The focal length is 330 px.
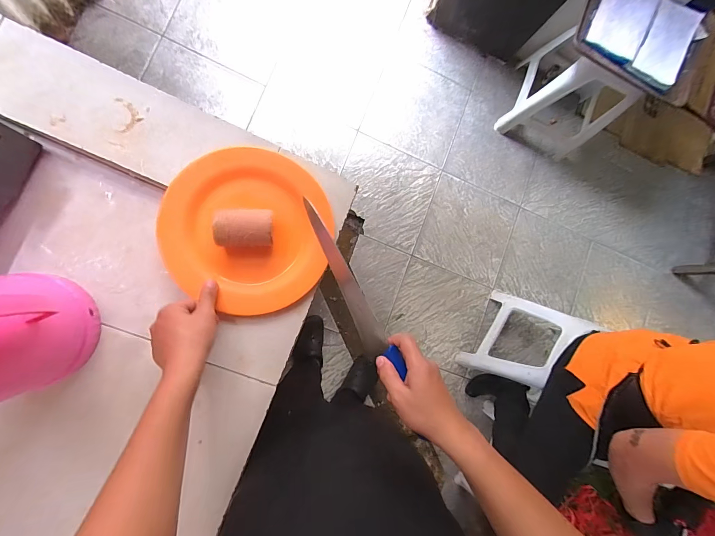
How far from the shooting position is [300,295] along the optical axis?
0.506m

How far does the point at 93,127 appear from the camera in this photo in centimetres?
46.7

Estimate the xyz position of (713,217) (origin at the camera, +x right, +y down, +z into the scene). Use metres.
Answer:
(1.523, -0.217, 1.421)

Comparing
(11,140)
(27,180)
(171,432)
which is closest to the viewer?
(171,432)

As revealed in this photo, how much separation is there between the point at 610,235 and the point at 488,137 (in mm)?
684

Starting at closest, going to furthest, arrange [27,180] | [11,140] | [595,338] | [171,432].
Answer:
[171,432] → [11,140] → [27,180] → [595,338]

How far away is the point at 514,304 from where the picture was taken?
4.056 ft

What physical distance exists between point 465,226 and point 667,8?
2.847ft

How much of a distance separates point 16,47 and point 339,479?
2.372 feet

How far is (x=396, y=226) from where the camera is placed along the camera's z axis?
4.360ft

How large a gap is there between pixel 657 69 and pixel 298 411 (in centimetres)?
141.0

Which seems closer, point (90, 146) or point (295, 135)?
point (90, 146)

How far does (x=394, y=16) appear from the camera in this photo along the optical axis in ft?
4.447

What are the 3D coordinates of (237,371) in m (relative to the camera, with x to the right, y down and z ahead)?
(-0.176, 0.153, 0.489)

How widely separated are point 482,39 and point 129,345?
63.34 inches

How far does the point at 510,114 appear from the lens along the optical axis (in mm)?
1326

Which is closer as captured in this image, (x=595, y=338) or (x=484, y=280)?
(x=595, y=338)

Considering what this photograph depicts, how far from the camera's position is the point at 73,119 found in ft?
1.522

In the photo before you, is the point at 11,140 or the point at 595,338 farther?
the point at 595,338

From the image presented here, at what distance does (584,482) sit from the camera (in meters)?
0.953

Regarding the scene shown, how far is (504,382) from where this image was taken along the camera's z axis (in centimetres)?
119.0

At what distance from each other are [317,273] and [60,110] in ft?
1.387

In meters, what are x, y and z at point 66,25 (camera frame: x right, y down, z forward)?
(-0.949, -0.794, 1.082)
